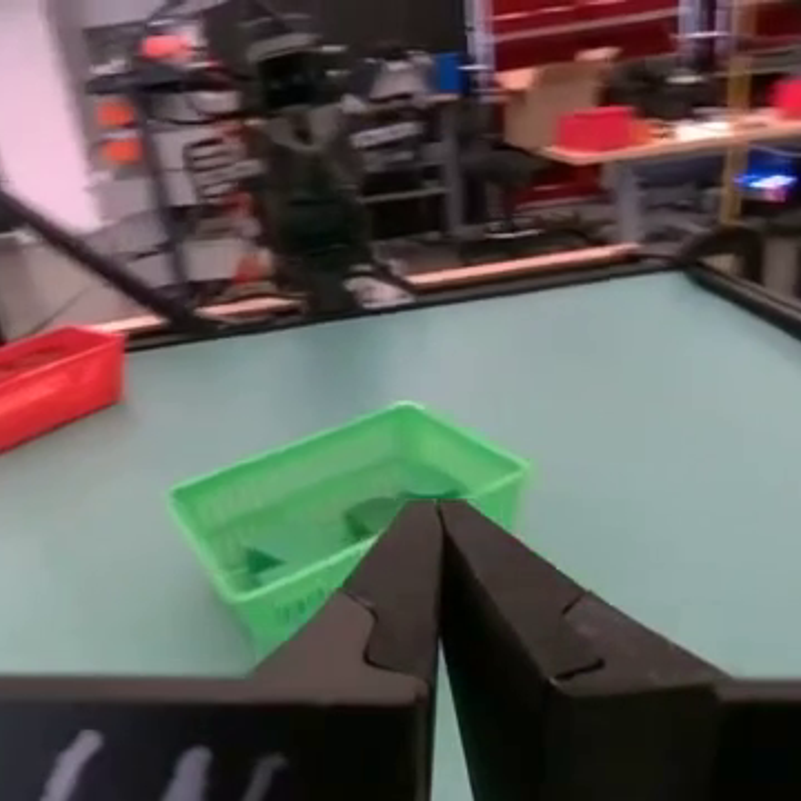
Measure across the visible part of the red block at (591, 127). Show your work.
Real span ≈ 24.1 cm
Edges: (557, 127), (633, 127)
Span in the image = 633 − 557 = 76 px
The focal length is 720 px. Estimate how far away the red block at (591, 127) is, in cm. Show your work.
Depth = focal length × real span ÷ span in the image = 720 × 24.1 ÷ 76 = 228.3 cm
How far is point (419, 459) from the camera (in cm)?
40.1
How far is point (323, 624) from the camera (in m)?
0.066
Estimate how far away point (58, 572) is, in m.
0.407
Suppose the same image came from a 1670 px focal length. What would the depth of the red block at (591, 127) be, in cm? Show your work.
Depth = focal length × real span ÷ span in the image = 1670 × 24.1 ÷ 76 = 529.6 cm
